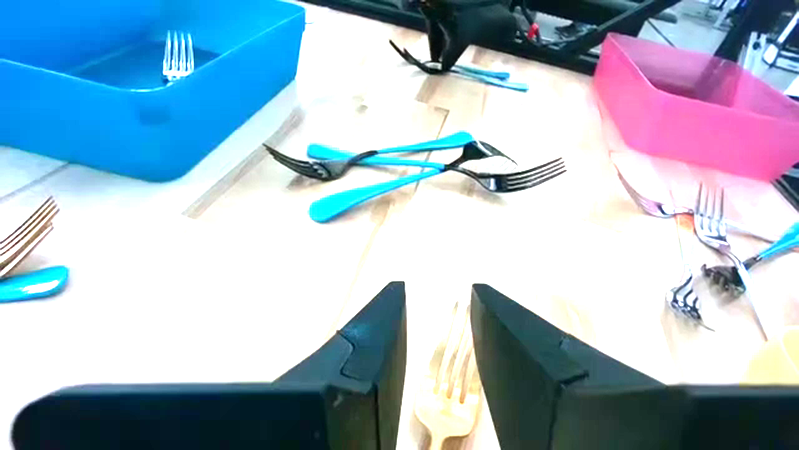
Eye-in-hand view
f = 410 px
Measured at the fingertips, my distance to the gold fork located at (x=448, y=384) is 10.0 cm.
